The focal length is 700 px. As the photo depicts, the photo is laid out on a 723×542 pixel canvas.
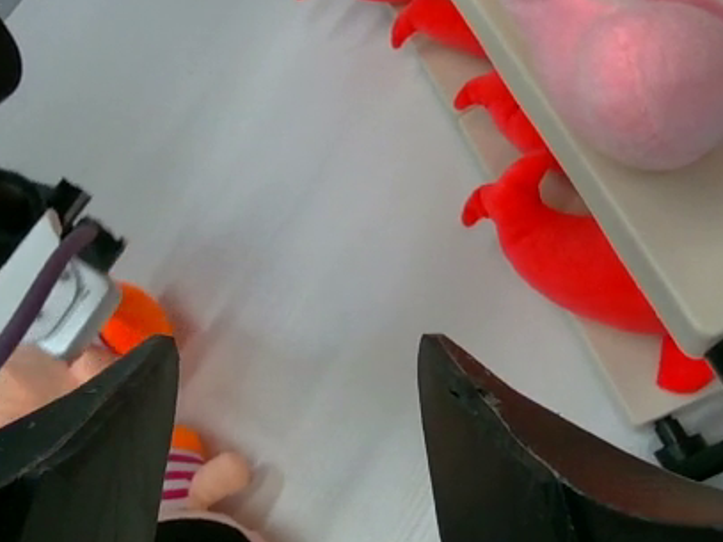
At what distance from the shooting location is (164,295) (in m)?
0.529

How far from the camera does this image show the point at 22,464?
0.078 m

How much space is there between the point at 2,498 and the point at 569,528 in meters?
0.054

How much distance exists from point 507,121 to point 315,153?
0.166 metres

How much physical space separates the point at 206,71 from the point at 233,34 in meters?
0.042

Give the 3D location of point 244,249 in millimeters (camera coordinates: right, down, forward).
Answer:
(-89, -16, 522)

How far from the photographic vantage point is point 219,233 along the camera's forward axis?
1.754 feet

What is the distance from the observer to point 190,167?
565 mm

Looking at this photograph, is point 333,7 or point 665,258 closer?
point 665,258

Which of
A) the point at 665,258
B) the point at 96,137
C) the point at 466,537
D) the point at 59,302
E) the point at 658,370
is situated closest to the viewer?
the point at 466,537

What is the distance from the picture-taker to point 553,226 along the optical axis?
0.385 meters

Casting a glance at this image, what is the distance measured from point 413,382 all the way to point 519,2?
11.67 inches

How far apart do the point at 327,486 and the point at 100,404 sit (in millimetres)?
363

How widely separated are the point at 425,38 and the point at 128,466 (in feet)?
1.481

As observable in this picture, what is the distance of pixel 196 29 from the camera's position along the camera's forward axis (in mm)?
621

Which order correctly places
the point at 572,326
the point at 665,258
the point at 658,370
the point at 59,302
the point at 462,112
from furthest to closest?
the point at 462,112, the point at 572,326, the point at 658,370, the point at 59,302, the point at 665,258

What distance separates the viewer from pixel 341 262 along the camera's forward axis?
1.624ft

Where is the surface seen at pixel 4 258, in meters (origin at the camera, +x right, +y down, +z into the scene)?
(-0.176, -0.006, 0.330)

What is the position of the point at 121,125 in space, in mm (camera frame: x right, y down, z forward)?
(-215, -130, 606)

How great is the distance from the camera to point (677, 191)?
0.208m

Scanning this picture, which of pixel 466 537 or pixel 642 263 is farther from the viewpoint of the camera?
pixel 642 263

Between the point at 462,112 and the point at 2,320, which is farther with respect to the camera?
the point at 462,112

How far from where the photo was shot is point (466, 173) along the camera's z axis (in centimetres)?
49.1
